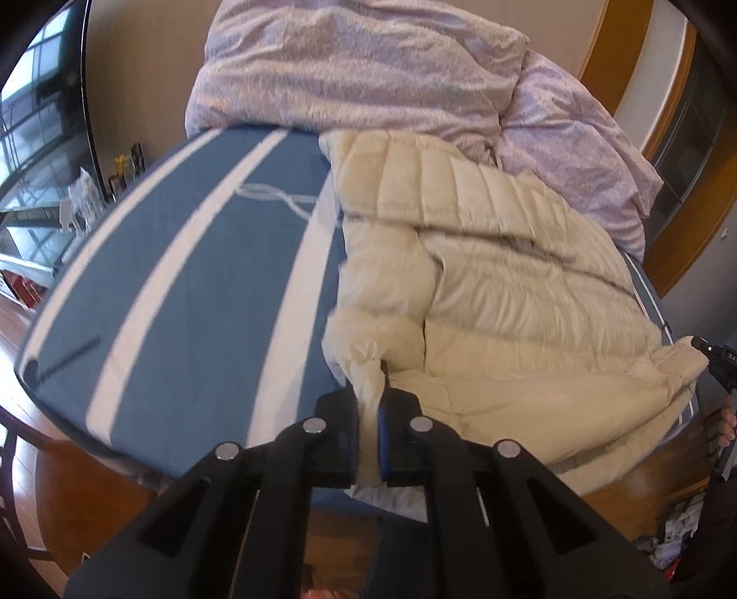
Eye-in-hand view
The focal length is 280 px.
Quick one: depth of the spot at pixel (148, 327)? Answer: 17.4 centimetres.
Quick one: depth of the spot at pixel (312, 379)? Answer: 18.7 centimetres.
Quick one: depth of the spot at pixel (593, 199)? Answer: 48.0 centimetres.
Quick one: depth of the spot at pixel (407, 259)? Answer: 23.1 centimetres.
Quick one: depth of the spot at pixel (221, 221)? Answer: 26.2 centimetres.
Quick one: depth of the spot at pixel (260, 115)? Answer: 40.7 centimetres.
